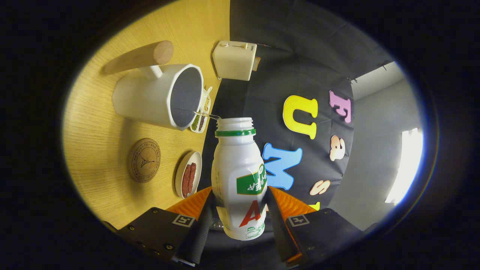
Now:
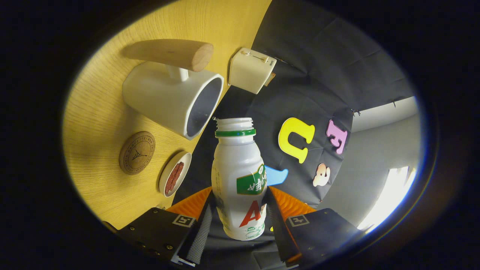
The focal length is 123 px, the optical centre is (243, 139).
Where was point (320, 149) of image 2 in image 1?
[328, 121]
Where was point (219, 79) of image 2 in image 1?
[194, 69]
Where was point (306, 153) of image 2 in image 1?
[315, 128]
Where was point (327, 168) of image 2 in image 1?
[341, 140]
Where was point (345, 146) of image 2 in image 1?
[352, 114]
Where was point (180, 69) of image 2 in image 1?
[151, 68]
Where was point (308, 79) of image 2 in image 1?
[296, 56]
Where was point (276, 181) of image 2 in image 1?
[292, 162]
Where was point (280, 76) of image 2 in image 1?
[267, 59]
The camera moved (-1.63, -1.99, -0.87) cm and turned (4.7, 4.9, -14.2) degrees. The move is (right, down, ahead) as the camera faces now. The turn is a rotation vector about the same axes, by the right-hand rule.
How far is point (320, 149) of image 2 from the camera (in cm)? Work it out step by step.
In image 1: (328, 121)
Lens distortion: too large to triangulate
Depth by eye ≈ 98.0 cm
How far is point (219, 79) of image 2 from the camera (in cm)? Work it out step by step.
In image 1: (194, 69)
Lens distortion: too large to triangulate
Depth by eye ≈ 13.9 cm
